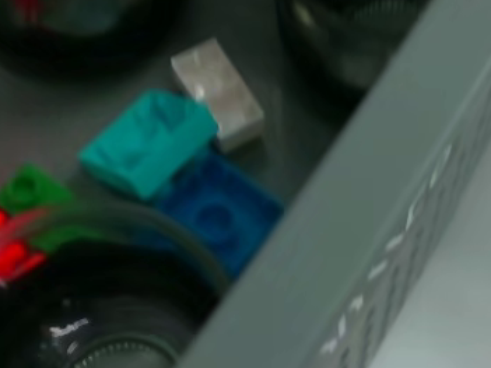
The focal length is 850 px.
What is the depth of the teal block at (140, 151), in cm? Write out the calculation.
Physical size ≈ 3.5 cm
Edge pixels: (107, 184), (192, 101)
Size in pixels = √((192 - 107)² + (184 - 101)²) = 119 px
Depth = focal length × physical size / size in pixels = 850 × 3.5 / 119 = 25.0 cm
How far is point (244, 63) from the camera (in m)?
0.280
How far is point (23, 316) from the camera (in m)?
0.221
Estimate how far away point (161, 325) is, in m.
0.237
